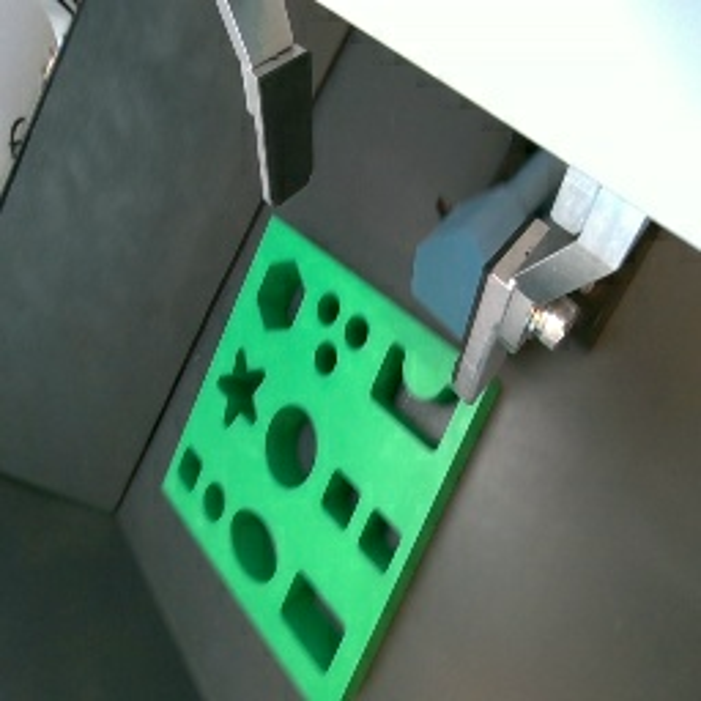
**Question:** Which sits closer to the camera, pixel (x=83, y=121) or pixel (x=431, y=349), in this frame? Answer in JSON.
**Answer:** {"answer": "pixel (x=431, y=349)"}

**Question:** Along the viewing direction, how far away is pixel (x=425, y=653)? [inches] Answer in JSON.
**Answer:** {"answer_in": 13.3}

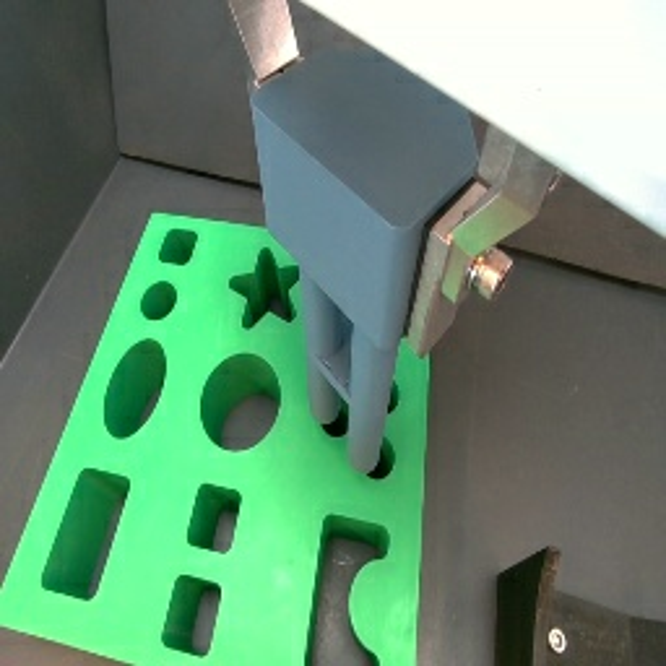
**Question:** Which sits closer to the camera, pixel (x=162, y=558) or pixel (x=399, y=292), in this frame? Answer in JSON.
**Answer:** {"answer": "pixel (x=399, y=292)"}

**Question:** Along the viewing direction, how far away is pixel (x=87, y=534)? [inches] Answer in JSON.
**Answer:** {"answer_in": 10.4}

